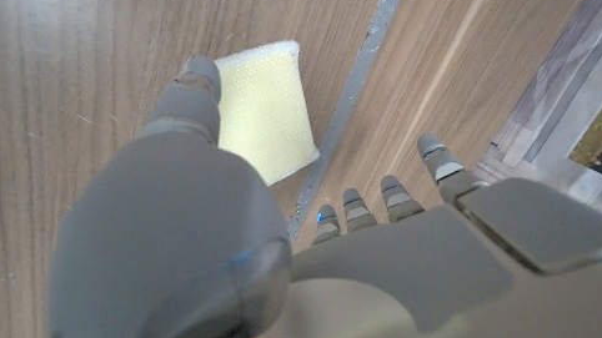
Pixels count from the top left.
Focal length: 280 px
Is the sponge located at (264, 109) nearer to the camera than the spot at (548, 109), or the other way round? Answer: the sponge located at (264, 109)
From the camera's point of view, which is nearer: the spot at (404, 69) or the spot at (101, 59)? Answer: the spot at (101, 59)
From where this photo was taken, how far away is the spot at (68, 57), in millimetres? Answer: about 159 mm
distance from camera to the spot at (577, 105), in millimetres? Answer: about 309 mm
